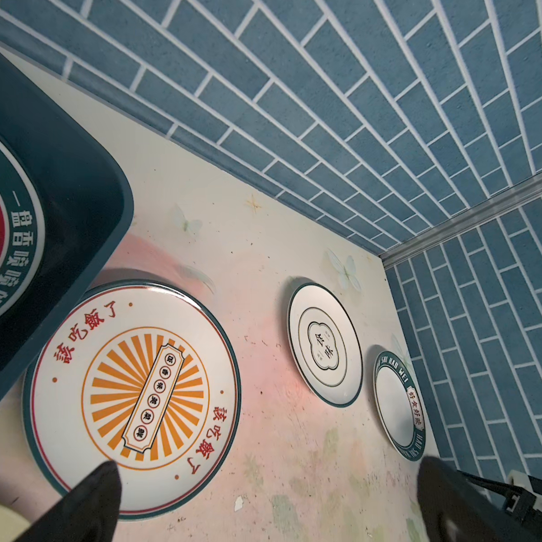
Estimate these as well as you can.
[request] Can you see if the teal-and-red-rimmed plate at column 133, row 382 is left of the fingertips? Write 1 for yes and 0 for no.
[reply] 1
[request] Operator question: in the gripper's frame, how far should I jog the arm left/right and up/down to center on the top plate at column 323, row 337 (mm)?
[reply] right by 92mm, then down by 182mm
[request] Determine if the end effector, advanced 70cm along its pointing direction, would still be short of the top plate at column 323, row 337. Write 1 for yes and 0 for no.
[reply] 0
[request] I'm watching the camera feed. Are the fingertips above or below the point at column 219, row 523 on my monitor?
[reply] above
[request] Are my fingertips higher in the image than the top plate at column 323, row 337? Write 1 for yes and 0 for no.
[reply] 0
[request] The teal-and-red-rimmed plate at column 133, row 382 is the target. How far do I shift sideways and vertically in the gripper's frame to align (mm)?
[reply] left by 113mm, then down by 91mm
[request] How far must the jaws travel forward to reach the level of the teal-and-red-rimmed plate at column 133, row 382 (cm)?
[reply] roughly 14.2cm
